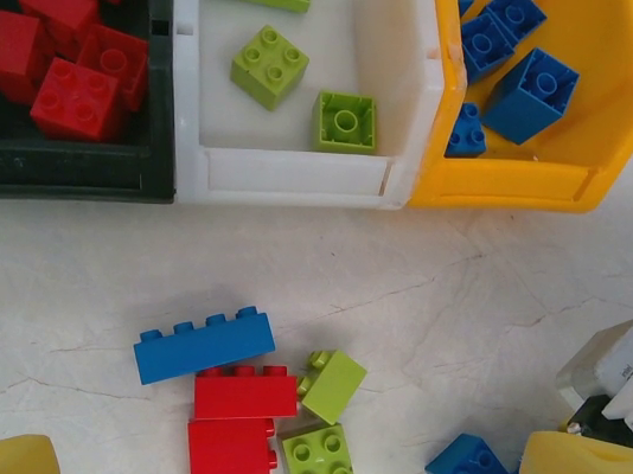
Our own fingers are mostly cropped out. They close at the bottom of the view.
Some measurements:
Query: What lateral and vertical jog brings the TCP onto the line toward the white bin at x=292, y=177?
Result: 0.3 centimeters to the right; 1.8 centimeters up
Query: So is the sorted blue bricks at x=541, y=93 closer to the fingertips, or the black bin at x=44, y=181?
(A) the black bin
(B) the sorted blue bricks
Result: A
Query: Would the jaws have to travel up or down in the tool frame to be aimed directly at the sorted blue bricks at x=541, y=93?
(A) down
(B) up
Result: B
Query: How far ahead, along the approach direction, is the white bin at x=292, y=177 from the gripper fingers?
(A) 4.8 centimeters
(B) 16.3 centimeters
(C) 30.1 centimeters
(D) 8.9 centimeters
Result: B
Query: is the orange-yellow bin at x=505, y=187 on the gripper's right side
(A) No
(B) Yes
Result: B
